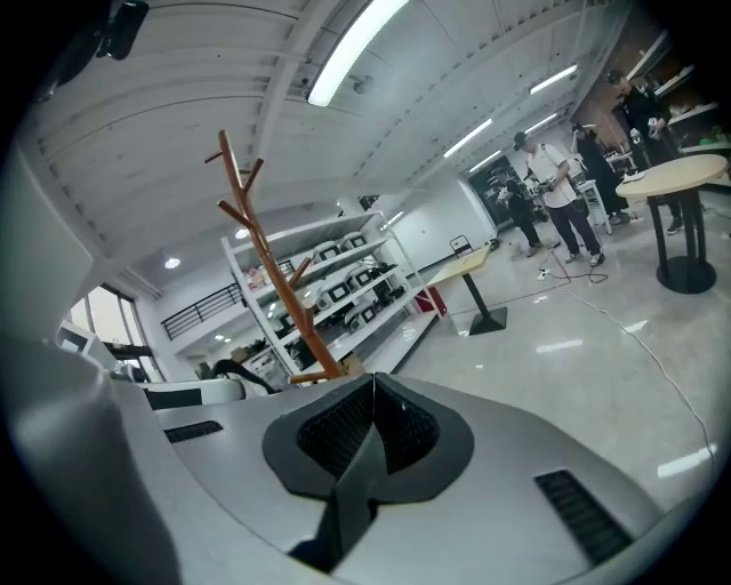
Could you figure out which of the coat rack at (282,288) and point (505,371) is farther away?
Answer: Point (505,371).
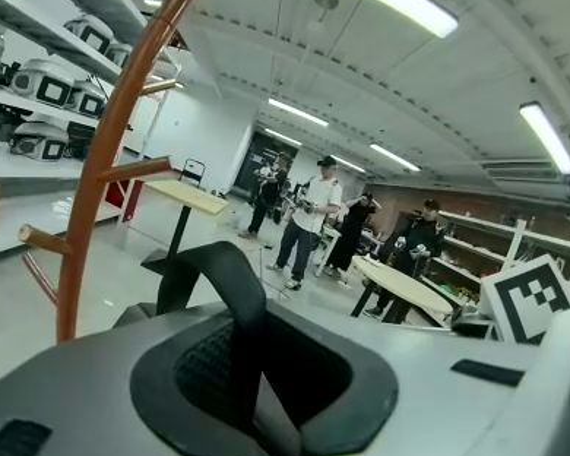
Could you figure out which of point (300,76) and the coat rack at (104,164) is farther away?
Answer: Point (300,76).
